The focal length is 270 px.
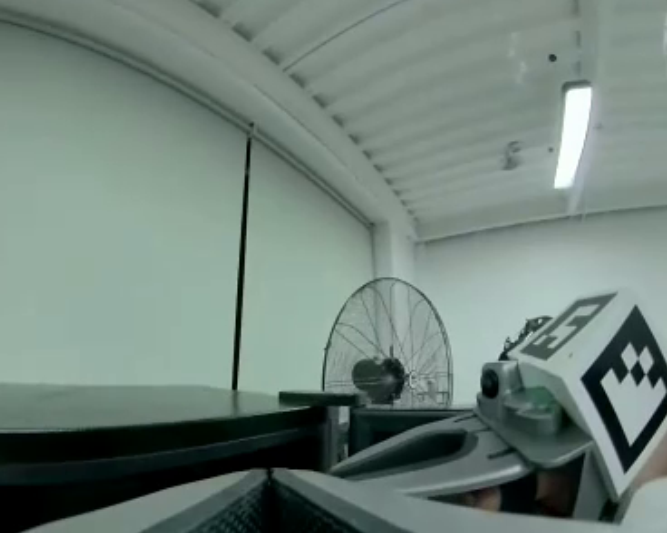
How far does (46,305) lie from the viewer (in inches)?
23.33

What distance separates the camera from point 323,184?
220.0cm

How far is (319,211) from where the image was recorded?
2142 mm

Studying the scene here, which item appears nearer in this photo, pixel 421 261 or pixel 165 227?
pixel 165 227

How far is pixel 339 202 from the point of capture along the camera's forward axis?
7.969 feet

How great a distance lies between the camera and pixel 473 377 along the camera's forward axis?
2718 mm

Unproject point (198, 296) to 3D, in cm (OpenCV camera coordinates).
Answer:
(-59.4, 11.4, 112.0)

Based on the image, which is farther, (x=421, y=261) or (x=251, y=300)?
(x=421, y=261)

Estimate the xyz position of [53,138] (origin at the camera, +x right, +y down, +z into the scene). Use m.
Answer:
(-0.997, -0.580, 0.718)

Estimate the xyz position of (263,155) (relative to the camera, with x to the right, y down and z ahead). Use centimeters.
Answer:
(-41.5, -72.3, 172.9)

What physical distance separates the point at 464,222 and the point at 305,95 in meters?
2.200

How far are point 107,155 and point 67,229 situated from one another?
1.233 ft

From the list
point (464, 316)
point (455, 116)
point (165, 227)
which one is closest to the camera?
point (165, 227)

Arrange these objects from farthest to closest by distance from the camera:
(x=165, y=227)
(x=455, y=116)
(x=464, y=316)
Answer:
1. (x=464, y=316)
2. (x=455, y=116)
3. (x=165, y=227)

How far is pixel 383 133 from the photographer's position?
2.178 meters

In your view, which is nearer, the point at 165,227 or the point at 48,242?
the point at 48,242

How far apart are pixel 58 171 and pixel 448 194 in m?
3.054

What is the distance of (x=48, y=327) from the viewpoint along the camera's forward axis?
57.9 centimetres

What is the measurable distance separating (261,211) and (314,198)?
0.624 metres

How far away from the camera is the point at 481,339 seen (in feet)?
9.255

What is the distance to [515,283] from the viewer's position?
2.855m

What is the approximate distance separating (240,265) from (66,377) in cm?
94.1

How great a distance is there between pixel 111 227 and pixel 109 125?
0.483m
